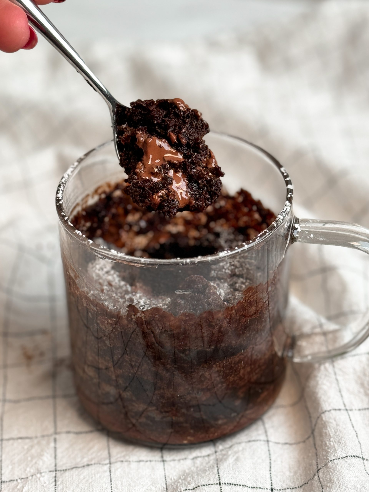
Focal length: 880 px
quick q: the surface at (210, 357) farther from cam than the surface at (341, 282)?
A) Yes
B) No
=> B
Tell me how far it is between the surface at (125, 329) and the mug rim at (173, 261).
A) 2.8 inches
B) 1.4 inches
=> B
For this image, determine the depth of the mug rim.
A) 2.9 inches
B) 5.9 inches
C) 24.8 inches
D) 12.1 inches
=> D
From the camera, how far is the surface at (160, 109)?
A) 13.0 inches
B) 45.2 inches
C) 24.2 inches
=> A
